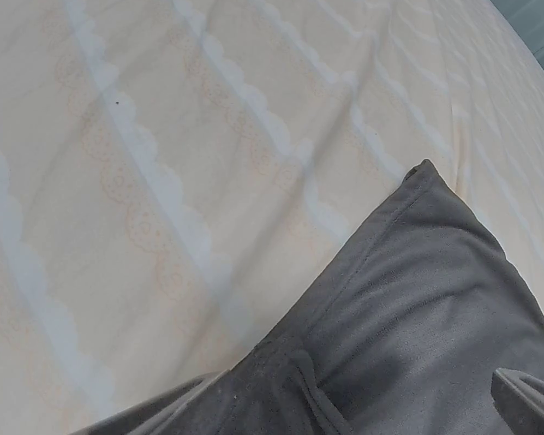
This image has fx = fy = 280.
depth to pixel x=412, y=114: 0.236 m
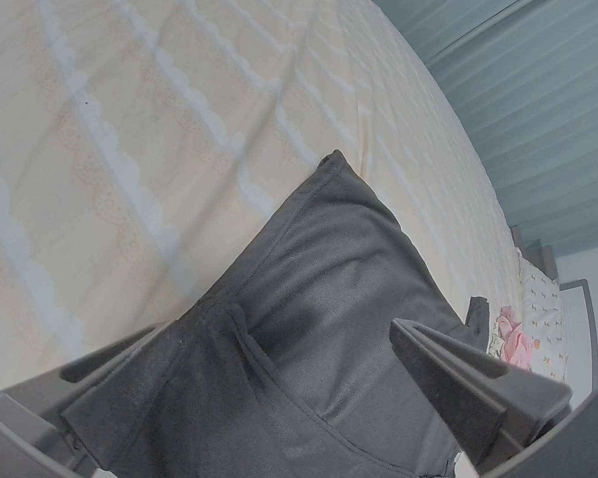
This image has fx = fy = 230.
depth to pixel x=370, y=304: 0.207 m
